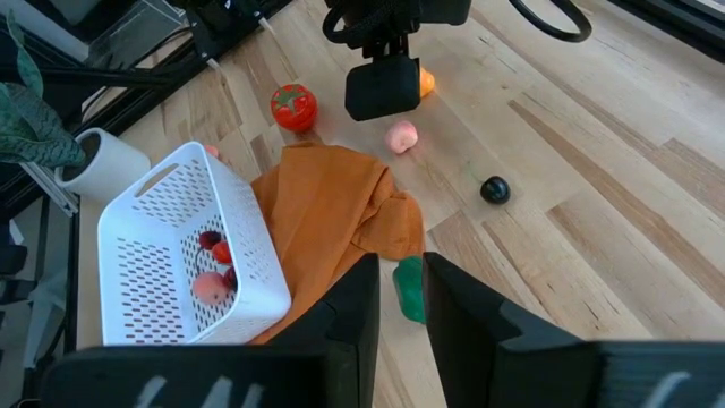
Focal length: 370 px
**Question:** What's the depth to point x=114, y=342? Tell me briefly.
**Answer:** Looks like 0.322 m.

**Question:** depth check: point x=696, y=170 beyond point x=346, y=337? Reply YES or NO.
**Answer:** YES.

**Question:** Which object, point x=423, y=196 or point x=476, y=282, has more distance to the camera? Answer in a sentence.
**Answer:** Point x=423, y=196 is the more distant one.

**Question:** Calculate the distance from point x=114, y=342 to point x=526, y=28. Tell me briefly.
**Answer:** Just about 0.504 m.

